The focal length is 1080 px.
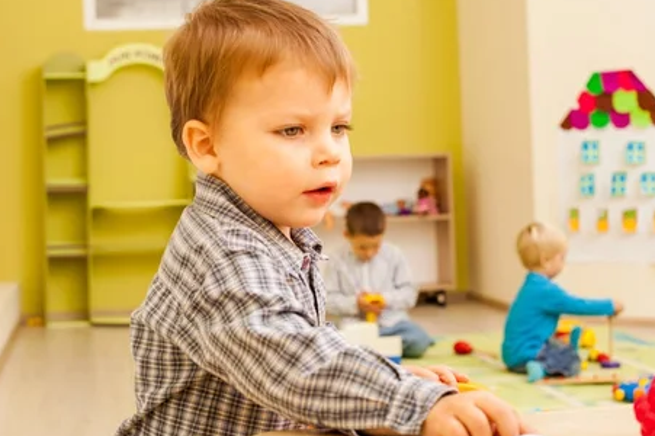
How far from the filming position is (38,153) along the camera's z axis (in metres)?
5.85

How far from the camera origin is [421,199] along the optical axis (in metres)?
5.89

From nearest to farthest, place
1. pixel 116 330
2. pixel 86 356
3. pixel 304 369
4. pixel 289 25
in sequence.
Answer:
pixel 304 369 → pixel 289 25 → pixel 86 356 → pixel 116 330

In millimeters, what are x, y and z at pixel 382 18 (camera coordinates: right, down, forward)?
(307, -1110, 6040)

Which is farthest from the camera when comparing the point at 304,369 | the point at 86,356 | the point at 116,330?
the point at 116,330

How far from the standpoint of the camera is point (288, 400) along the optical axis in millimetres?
838

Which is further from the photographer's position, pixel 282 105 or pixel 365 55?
pixel 365 55

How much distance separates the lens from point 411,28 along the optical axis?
240 inches

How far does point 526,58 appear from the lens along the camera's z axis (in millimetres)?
5097

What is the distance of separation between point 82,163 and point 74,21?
782 mm

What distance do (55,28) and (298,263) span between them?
5119 millimetres

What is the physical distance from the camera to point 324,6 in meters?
6.00

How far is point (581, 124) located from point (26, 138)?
291 centimetres

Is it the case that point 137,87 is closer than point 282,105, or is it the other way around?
point 282,105

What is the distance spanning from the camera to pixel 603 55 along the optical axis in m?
4.95

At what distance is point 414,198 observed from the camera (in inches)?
239

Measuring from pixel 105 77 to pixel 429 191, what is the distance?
1.83m

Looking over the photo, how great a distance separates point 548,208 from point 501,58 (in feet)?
2.82

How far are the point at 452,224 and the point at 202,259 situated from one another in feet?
16.3

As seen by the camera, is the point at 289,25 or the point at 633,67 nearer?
the point at 289,25

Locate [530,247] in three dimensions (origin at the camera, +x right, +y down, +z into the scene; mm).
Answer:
(715, 105, 3823)

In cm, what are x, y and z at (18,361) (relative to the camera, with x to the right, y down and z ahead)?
(-126, 58, 438)

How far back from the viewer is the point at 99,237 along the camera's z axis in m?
5.69
